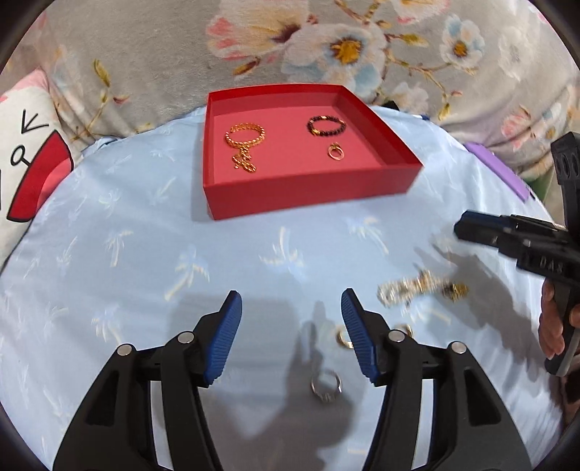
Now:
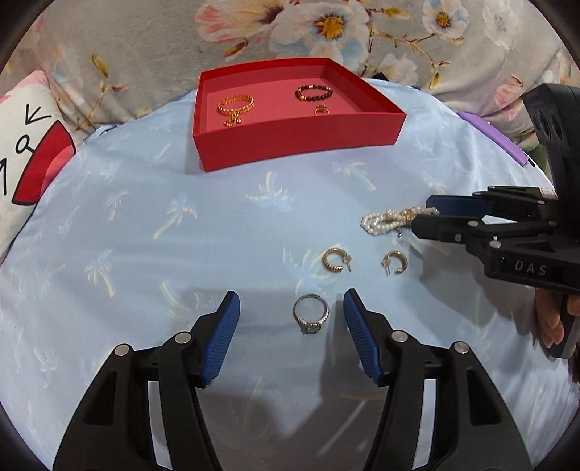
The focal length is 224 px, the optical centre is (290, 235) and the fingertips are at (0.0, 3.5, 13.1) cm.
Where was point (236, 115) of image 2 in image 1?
[245, 149]
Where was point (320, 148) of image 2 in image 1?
[334, 199]
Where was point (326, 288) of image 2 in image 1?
[339, 362]
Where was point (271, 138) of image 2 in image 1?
[286, 191]
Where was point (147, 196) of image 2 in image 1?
[152, 243]
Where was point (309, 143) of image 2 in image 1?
[322, 195]
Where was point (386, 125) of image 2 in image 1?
[402, 176]
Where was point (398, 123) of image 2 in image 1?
[414, 173]
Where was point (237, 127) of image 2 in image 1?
[251, 179]
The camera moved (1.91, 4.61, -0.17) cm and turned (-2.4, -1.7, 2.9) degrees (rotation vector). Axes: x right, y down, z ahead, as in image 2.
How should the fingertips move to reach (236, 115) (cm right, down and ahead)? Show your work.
In image 1: (245, 149)
Lens distortion: too large to triangulate
Depth by eye ≈ 27.6 cm
Right of the camera ≈ -7.6 cm
Down from the camera ≈ -16.9 cm
From the fingertips = (right, down, depth) − fingertips = (-7.6, -16.9, 27.6) − (0.0, 3.5, 13.1) = (-7.6, -20.4, 14.5) cm
Would the fingertips close on that exact spot? no
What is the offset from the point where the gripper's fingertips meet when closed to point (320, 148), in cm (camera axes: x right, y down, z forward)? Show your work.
In image 1: (334, 199)
Lens distortion: too large to triangulate
Depth by eye ≈ 23.2 cm
Right of the camera ≈ 3.3 cm
Down from the camera ≈ -9.6 cm
From the fingertips = (right, down, depth) − fingertips = (3.3, -9.6, 23.2) − (0.0, 3.5, 13.1) = (3.3, -13.1, 10.1) cm
Would the fingertips close on that exact spot? no
